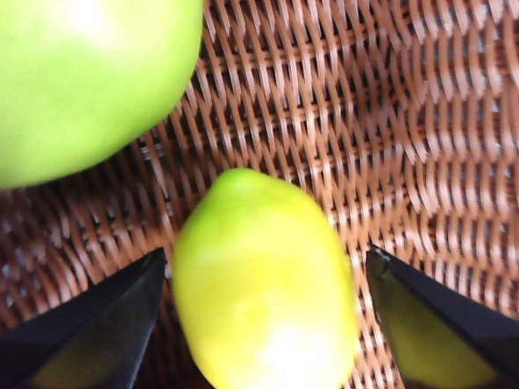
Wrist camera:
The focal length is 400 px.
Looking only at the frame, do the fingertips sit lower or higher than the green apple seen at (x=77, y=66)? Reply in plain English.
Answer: In the frame, the fingertips appear lower than the green apple seen at (x=77, y=66).
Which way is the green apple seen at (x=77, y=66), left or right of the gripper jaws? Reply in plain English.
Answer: Relative to the gripper, the green apple seen at (x=77, y=66) is on the left.
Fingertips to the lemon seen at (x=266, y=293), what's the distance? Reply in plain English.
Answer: The separation between the fingertips and the lemon seen at (x=266, y=293) measures 0.9 in.
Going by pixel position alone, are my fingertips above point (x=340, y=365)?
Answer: Yes.
